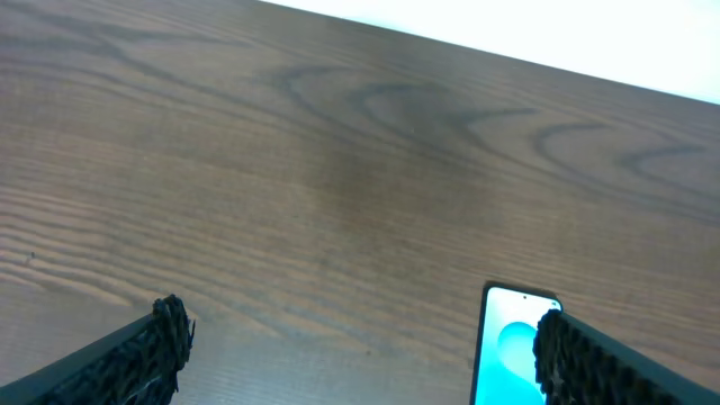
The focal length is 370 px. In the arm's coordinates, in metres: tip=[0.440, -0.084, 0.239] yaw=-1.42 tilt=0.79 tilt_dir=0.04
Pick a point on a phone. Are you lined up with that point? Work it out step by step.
Phone: pixel (515, 305)
Going straight down, the gripper lands at: (329, 327)
Gap right in the image ≈ 0.172 m
Gap up in the image ≈ 0.020 m
Image right, in the arm's axes = (cos(yaw), sin(yaw)) = (cos(-1.42), sin(-1.42)) = (0.150, -0.989)
Image up, in the arm's axes = (-sin(yaw), cos(yaw)) = (0.989, 0.150)
Move = gap right × image right + gap up × image up = 0.172 × (0.150, -0.989) + 0.020 × (0.989, 0.150) = (0.046, -0.167) m
Goal = tip + move = (0.440, -0.084) + (0.046, -0.167) = (0.486, -0.251) m
Distance to move = √(0.046² + (-0.167)²) = 0.173 m
Lined up (within 0.02 m)? 0.173 ≥ 0.02, so no
